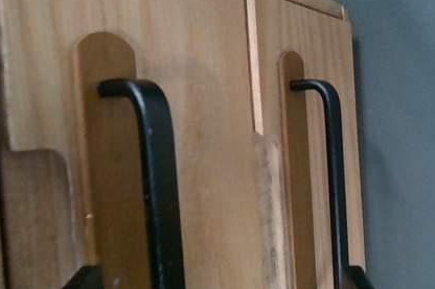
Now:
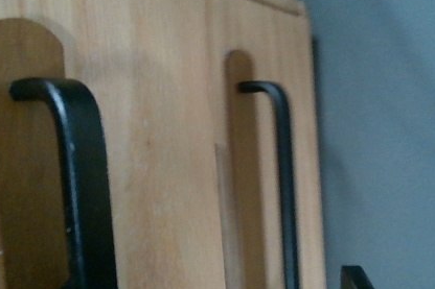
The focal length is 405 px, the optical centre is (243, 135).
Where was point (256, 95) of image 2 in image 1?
[306, 93]
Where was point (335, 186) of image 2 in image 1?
[374, 181]
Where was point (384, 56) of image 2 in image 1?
[422, 56]
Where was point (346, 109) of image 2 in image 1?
[385, 106]
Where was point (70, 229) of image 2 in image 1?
moved
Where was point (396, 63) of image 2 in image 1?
out of view
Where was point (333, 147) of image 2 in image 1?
[372, 144]
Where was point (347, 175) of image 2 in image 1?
[386, 171]
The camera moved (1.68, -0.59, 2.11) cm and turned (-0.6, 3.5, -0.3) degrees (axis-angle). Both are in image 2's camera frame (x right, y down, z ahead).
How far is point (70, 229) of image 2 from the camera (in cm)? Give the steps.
Same point in image 1: it moved, so can't triangulate
Depth ≈ 11.5 cm
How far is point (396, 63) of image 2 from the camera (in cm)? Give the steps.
Same point in image 1: out of view, so can't triangulate
Depth ≈ 32.6 cm
